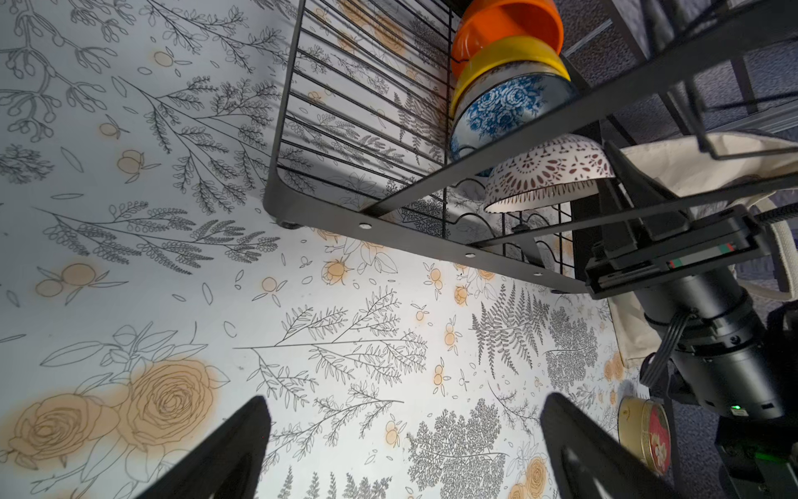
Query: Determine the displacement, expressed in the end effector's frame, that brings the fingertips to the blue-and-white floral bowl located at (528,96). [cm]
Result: 9.7 cm to the right, 8.8 cm up and 18.3 cm forward
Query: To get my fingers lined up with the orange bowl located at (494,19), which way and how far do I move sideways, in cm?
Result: 9.0 cm to the right
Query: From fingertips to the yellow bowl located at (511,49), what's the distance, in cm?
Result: 26.7 cm
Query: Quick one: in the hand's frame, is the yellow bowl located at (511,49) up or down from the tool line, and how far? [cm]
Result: 12.1 cm up
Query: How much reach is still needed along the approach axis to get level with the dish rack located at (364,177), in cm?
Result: 18.5 cm
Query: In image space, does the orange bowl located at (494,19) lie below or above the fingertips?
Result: above
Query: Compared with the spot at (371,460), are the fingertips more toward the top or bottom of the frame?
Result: top
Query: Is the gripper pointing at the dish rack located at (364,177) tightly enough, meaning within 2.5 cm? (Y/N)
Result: N
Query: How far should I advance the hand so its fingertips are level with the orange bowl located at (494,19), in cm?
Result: 27.8 cm
